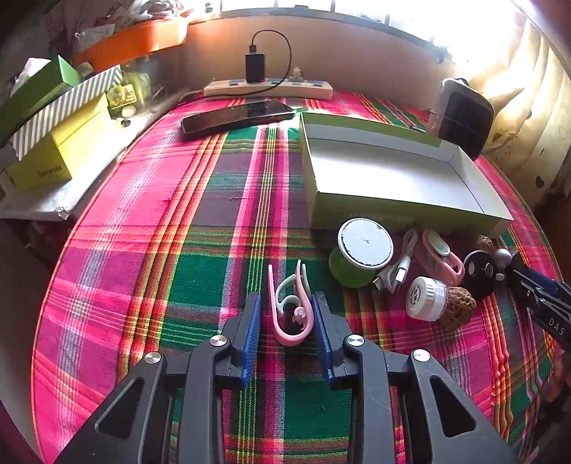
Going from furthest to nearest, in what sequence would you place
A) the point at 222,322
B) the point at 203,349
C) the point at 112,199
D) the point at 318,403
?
the point at 112,199 → the point at 222,322 → the point at 318,403 → the point at 203,349

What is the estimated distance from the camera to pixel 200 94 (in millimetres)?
371

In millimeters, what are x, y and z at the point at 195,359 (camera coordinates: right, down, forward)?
(-32, 41, 65)

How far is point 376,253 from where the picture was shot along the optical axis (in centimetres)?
11.4

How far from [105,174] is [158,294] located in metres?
0.212

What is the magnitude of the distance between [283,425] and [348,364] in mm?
59

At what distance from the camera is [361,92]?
45.1 cm

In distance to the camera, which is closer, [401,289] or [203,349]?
[203,349]

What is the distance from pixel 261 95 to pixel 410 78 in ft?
1.363

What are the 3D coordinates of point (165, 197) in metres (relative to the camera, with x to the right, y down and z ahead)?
(-0.110, -0.042, 0.179)

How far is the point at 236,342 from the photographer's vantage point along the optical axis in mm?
78

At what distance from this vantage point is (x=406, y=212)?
0.467ft

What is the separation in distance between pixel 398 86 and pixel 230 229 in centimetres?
59.8

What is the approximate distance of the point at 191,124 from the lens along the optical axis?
25.1cm

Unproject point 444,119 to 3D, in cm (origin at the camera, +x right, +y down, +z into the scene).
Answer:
(25.0, -19.3, 23.5)

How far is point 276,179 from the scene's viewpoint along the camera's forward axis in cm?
19.6

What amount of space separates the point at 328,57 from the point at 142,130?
1.509 feet

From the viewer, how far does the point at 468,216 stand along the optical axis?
141 millimetres

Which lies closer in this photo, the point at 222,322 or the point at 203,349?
the point at 203,349

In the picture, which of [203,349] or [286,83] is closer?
[203,349]

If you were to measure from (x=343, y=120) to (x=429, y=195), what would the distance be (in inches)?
5.10

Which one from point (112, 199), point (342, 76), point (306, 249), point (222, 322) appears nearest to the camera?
point (222, 322)

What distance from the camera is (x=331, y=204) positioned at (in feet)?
0.453
